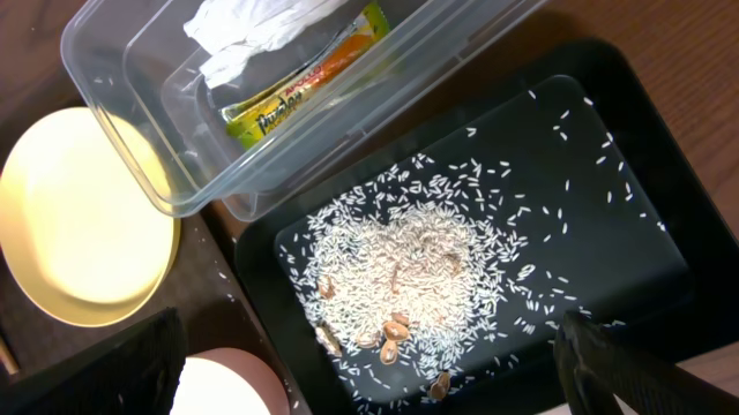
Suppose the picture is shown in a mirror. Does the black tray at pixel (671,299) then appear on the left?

Yes.

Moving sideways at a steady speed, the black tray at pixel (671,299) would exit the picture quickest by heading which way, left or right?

Right.

